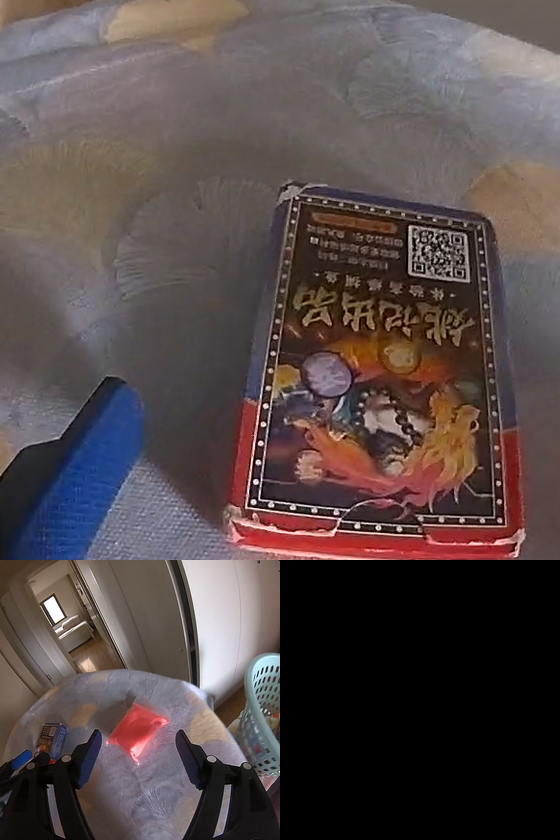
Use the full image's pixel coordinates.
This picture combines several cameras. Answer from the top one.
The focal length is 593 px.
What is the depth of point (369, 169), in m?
0.18
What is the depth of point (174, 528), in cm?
10.7
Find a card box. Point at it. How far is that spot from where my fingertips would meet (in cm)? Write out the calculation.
Where the fingertips would meet: pixel (358, 377), depth ≈ 13.1 cm
Card box: pixel (384, 386), depth ≈ 11.6 cm
Forward = object depth - fingertip depth = 11.6 - 13.1 = -1.5 cm
Right of the fingertips ≈ 0.5 cm
Down from the fingertips ≈ -0.2 cm
Total distance = √(forward² + right² + down²) = √((-1.5)² + 0.5² + (-0.2)²) = 1.6 cm
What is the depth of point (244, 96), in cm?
18.9
